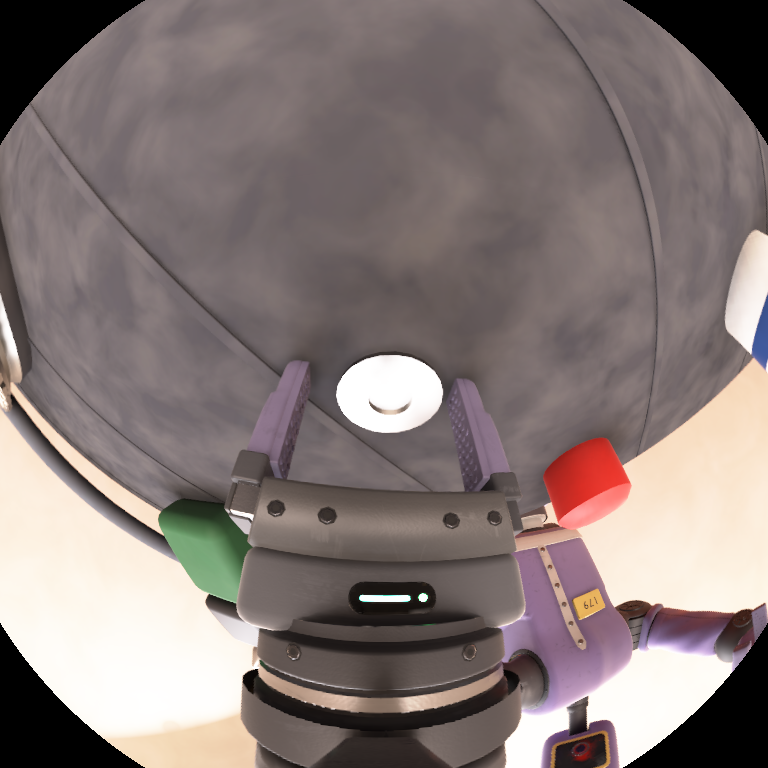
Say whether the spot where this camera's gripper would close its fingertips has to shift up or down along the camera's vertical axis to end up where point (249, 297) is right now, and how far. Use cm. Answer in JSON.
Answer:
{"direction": "up", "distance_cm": 3.5}

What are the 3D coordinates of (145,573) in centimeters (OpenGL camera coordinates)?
(-116.8, -92.8, -72.7)

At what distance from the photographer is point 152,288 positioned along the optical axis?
3.60 inches

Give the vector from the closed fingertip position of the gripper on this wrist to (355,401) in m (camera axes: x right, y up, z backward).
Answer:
(-0.013, -0.009, -0.003)

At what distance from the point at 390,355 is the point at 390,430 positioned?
0.164 ft

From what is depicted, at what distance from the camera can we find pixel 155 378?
128mm

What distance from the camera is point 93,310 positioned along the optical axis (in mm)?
92

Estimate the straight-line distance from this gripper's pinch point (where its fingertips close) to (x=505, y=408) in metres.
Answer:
0.072

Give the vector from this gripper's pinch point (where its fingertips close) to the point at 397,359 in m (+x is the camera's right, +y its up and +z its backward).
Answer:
(0.007, 0.010, 0.013)

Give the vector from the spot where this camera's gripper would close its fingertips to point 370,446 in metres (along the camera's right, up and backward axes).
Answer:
(-0.007, -0.039, -0.034)

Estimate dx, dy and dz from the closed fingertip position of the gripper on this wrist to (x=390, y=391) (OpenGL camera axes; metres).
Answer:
(0.004, -0.004, -0.004)

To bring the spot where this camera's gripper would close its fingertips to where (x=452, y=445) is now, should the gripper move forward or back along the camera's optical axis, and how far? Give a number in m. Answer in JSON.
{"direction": "forward", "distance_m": 0.034}

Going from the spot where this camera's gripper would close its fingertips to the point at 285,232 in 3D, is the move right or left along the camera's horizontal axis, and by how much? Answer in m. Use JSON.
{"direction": "left", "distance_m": 0.035}

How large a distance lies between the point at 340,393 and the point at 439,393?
4.8 cm

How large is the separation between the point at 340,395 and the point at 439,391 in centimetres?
4.8

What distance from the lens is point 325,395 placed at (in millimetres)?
136

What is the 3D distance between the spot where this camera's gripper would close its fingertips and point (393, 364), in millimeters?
15

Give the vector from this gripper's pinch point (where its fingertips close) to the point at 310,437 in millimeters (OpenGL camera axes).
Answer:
(-44, -33, -28)

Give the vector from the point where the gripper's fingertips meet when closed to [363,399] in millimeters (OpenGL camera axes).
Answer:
(-9, -8, -2)

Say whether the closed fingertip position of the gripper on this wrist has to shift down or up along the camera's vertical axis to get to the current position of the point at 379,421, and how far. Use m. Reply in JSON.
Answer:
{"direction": "down", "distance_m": 0.020}
